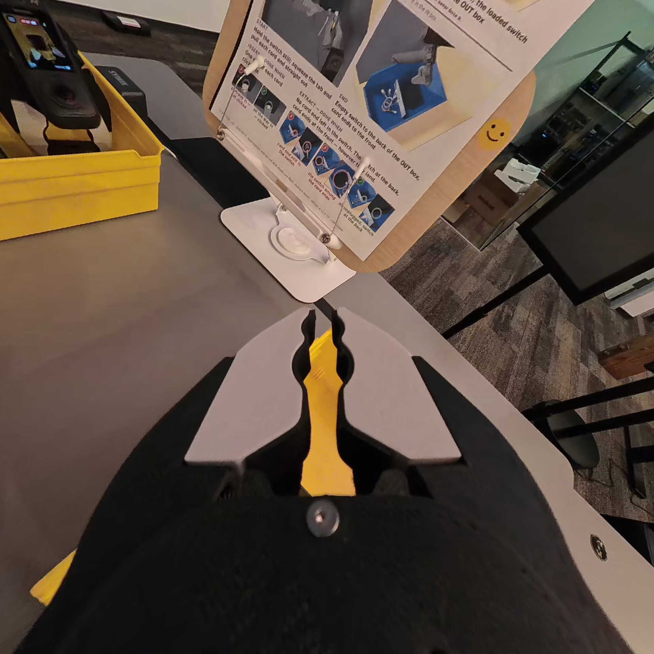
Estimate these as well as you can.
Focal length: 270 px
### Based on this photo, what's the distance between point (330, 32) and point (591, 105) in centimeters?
665.1

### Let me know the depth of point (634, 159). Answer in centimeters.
53.6

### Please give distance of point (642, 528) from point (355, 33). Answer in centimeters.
109.0

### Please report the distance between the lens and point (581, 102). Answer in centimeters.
442.5

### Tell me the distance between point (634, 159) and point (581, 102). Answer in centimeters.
618.4

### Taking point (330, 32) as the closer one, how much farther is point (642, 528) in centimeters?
35.8

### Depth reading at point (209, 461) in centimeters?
6.4

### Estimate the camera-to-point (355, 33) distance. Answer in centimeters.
26.8

